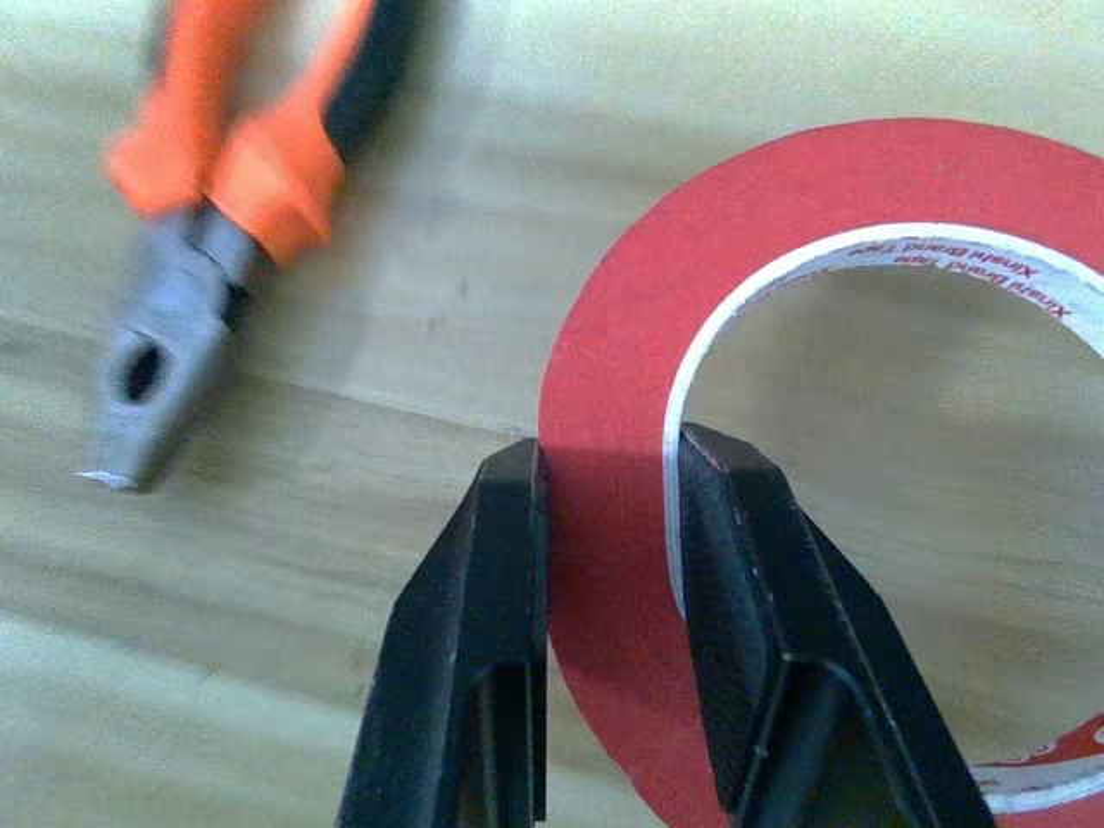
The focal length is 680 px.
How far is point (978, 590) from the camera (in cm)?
12.2
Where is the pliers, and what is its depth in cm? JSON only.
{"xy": [232, 207], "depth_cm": 12.8}
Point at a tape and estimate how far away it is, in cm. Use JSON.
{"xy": [994, 206], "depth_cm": 9.3}
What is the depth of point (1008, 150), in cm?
9.5
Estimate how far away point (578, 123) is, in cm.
14.7
